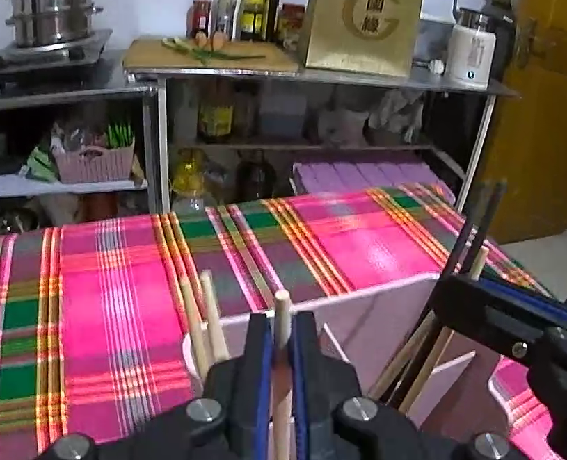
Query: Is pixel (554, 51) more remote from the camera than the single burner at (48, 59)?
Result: Yes.
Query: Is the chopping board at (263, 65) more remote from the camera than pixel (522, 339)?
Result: Yes.
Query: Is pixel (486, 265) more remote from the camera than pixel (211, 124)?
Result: No.
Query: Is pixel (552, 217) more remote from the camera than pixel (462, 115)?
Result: Yes.
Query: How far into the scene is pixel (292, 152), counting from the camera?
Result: 5.0 ft.
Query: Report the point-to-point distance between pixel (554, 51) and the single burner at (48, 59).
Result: 5.4 ft.
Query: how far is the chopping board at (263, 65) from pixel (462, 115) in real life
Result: 2.7 ft.
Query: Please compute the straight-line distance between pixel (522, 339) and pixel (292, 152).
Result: 4.7 ft.
